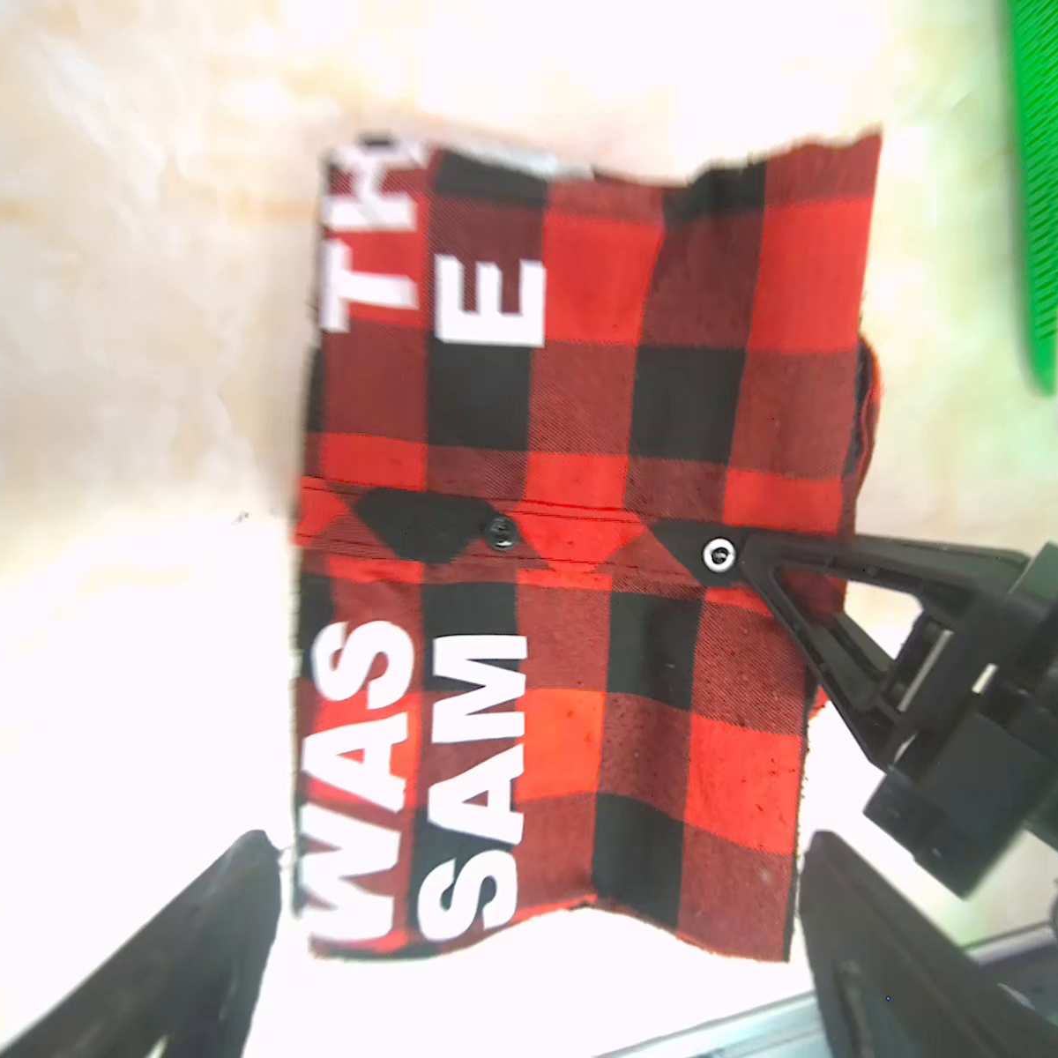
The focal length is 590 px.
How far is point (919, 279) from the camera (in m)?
0.36
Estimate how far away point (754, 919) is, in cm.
21.5
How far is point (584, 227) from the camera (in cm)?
22.7
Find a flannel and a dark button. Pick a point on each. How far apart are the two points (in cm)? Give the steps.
Flannel: pixel (593, 365), depth ≈ 23.2 cm
Dark button: pixel (499, 531), depth ≈ 23.9 cm
Difference across the image ≈ 7.2 cm
Depth difference = 23.9 − 23.2 = 0.7 cm
Total distance = √(difference across the image² + depth difference²) = √(7.2² + 0.7²) = 7.2 cm
